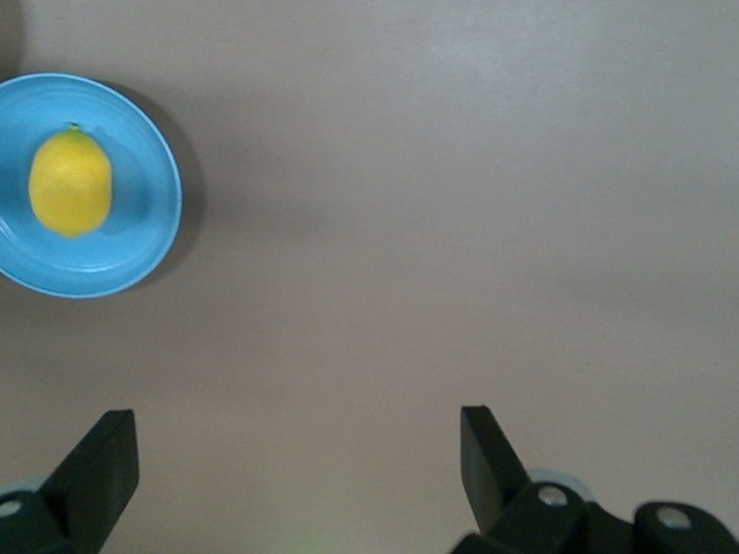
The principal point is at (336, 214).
Give the coordinates of the lemon relative to where the fingertips meet when the gripper is closed, in centimeters, camera axes x forward, y left, z up. (26.7, 19.7, 8.7)
